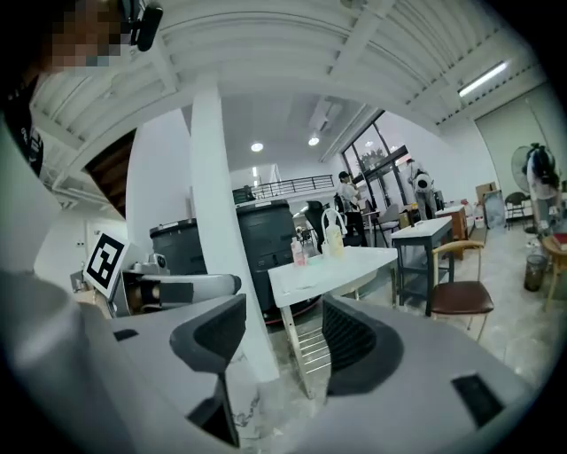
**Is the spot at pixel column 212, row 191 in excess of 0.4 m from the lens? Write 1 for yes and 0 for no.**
1

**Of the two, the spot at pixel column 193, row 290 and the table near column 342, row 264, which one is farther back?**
The table near column 342, row 264.

